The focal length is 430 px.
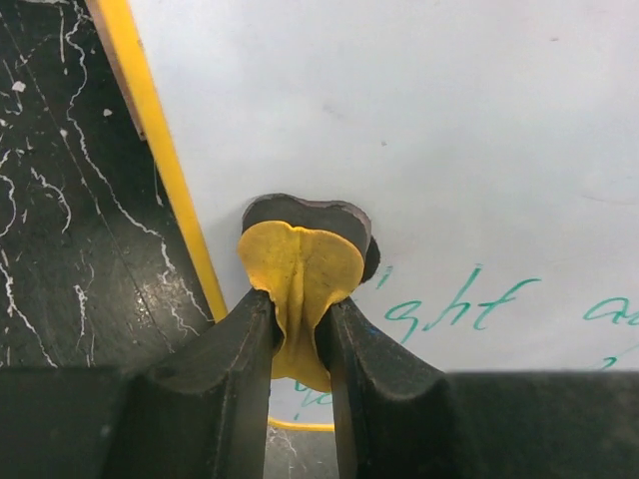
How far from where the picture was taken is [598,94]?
0.108 m

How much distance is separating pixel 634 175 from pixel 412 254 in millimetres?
65

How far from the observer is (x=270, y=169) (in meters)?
0.121

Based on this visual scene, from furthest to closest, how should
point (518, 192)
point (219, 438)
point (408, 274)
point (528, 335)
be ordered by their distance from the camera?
point (528, 335)
point (408, 274)
point (518, 192)
point (219, 438)

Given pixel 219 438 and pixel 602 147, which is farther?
pixel 602 147

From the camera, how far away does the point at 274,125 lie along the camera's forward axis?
4.43 inches

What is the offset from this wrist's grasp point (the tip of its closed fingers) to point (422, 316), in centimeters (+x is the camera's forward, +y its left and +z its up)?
(1.3, -4.6, -1.0)

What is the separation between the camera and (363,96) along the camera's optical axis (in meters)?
0.108

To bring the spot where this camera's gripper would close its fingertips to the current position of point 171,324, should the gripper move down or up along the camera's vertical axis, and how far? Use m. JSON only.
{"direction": "down", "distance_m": 0.029}

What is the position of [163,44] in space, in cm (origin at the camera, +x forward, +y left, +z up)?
(9.9, 3.7, 4.6)

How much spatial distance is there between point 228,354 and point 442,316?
0.327ft

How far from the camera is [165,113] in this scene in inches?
4.34

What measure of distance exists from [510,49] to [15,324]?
249 mm

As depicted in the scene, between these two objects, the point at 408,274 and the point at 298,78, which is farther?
the point at 408,274

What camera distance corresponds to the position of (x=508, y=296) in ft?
0.509

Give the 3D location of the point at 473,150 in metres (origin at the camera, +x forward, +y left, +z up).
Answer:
(0.118, -0.042, 0.024)

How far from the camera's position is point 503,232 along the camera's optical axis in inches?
5.35

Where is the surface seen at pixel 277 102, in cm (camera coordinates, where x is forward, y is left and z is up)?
(10.9, 1.1, 3.5)

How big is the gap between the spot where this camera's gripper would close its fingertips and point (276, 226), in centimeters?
3.9

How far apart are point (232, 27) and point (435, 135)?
0.188 feet

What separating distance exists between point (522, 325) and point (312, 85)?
0.399 feet

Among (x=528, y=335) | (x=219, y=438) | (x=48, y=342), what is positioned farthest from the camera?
(x=48, y=342)

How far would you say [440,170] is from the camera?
0.122 meters

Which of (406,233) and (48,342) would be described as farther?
(48,342)

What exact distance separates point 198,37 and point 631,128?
111mm

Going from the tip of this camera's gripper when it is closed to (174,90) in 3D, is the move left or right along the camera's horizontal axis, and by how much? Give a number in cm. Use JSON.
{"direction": "left", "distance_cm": 2.9}

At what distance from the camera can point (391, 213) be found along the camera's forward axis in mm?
131
